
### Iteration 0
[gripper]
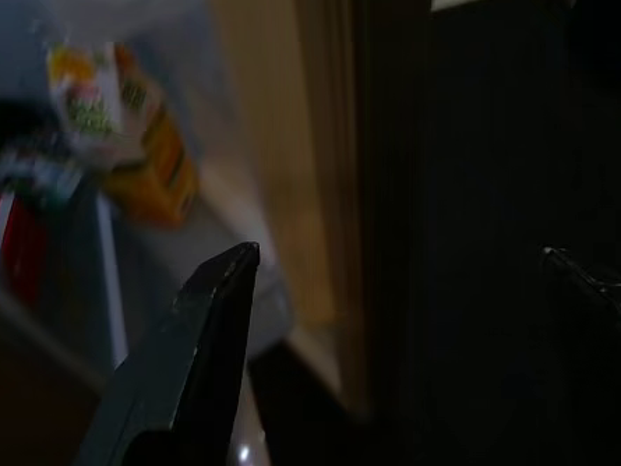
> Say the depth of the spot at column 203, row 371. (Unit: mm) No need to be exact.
The camera is 77 mm from the spot at column 203, row 371.

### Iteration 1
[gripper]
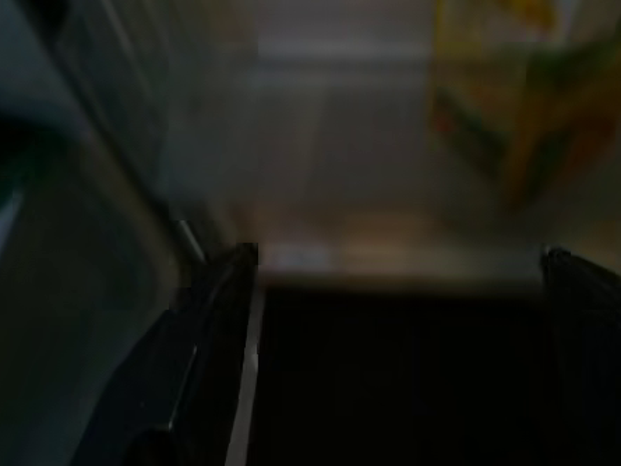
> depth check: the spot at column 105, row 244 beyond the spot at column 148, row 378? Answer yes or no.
Yes
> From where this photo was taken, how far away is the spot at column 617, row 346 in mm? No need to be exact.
79 mm or so.
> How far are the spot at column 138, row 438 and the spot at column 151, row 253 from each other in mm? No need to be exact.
475 mm or so.
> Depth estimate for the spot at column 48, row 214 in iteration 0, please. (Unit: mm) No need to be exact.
It's roughly 696 mm from the lens.

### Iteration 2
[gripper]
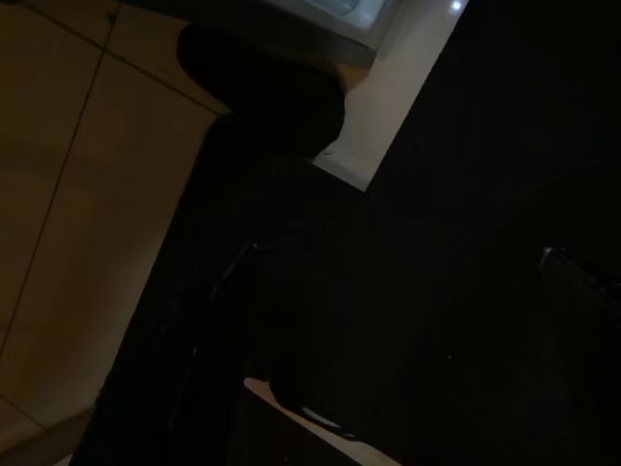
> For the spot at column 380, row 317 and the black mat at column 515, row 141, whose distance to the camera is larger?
That's the spot at column 380, row 317.
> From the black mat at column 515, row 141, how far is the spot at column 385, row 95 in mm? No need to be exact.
I get 149 mm.
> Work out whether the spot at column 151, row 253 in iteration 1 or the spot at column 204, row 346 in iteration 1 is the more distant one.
That would be the spot at column 151, row 253 in iteration 1.
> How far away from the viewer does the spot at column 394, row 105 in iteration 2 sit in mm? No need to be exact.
621 mm or so.
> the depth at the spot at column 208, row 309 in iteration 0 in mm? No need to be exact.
85 mm from the camera.
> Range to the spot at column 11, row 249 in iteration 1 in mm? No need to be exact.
The spot at column 11, row 249 in iteration 1 sits about 360 mm away.
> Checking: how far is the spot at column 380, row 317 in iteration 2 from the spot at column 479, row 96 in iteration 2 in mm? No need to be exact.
My estimate is 280 mm.
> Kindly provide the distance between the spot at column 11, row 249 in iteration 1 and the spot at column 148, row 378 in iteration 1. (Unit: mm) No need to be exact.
Looks like 327 mm.
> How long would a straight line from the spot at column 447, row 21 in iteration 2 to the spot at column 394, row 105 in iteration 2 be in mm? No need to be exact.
104 mm
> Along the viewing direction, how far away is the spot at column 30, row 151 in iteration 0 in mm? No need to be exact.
Approximately 732 mm.
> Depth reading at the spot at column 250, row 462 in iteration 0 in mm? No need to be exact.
Somewhere near 810 mm.
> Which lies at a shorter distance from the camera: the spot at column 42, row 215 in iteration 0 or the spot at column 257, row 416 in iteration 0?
I'd say the spot at column 42, row 215 in iteration 0.
